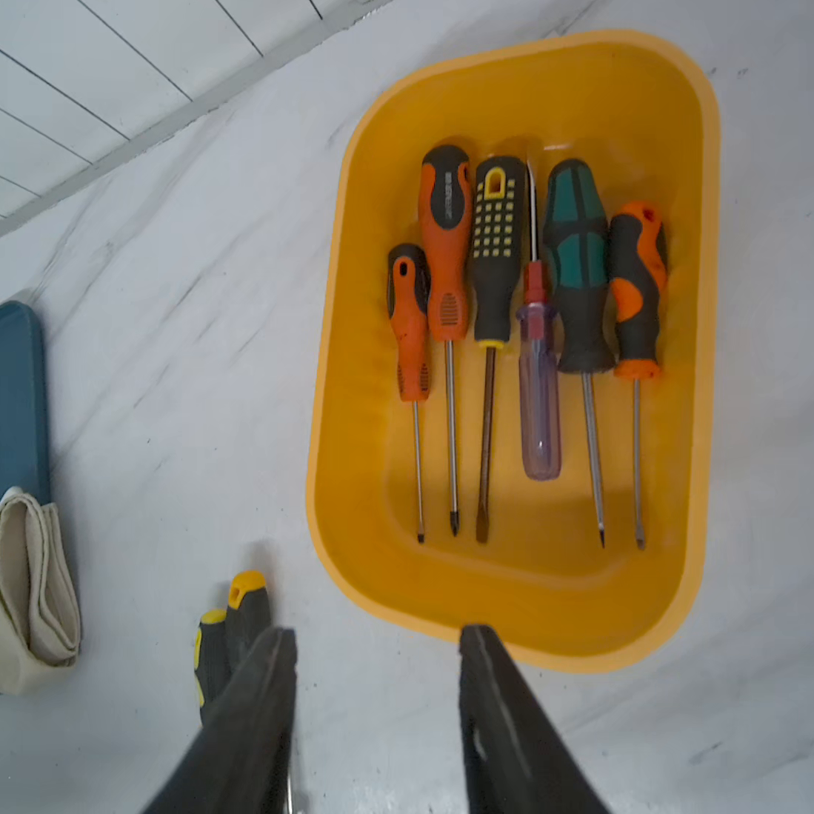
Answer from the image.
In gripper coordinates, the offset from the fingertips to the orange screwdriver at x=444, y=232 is 0.034 m right, 0.030 m up and 0.207 m forward.
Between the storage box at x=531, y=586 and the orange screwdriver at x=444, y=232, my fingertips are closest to the storage box.
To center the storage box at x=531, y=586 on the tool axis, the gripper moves 0.075 m right and 0.113 m down.
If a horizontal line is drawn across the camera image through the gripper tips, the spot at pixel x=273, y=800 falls below it.
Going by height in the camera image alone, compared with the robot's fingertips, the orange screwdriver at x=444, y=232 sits higher.
